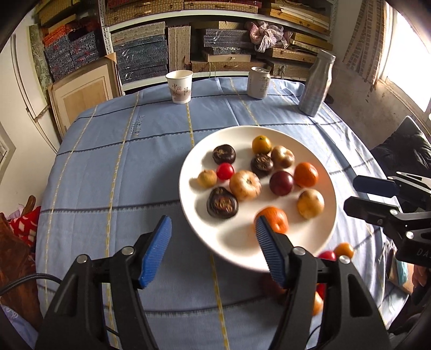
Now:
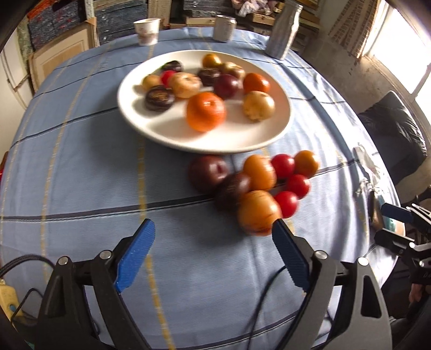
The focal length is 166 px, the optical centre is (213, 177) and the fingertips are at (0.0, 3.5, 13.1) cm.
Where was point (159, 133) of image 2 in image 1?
[228, 246]
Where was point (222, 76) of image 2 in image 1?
[279, 173]
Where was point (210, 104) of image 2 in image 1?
[281, 227]
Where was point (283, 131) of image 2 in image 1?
[331, 232]
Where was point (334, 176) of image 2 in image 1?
[362, 250]
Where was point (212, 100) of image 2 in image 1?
[280, 219]
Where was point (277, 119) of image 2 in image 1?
[326, 217]
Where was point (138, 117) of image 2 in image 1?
[204, 227]
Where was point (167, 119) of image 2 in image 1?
[232, 227]
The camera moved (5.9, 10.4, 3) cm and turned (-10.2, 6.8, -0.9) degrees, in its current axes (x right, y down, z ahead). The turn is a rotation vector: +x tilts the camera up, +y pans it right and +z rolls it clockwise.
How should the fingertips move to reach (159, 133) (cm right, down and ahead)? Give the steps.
Same point in image 1: (228, 246)
Lens distortion: too large to triangulate
Estimated depth ≈ 18.6 cm
Right of the camera ≈ -6.4 cm
Down from the camera ≈ -5.3 cm
Offset = (right, down, depth) - fingertips = (-6.4, -5.3, 18.6) - (0.0, 3.5, 13.1) = (-6.4, -8.8, 5.5) cm
Between the fingers? no
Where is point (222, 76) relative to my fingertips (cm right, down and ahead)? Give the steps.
Same point in image 1: (279, 173)
Lens distortion: too large to triangulate
Estimated depth ≈ 21.1 cm
Right of the camera ≈ 1.4 cm
Down from the camera ≈ -14.9 cm
Offset = (right, down, depth) - fingertips = (1.4, -14.9, 21.1) - (0.0, 3.5, 13.1) = (1.4, -18.4, 8.0) cm
Between the fingers? no
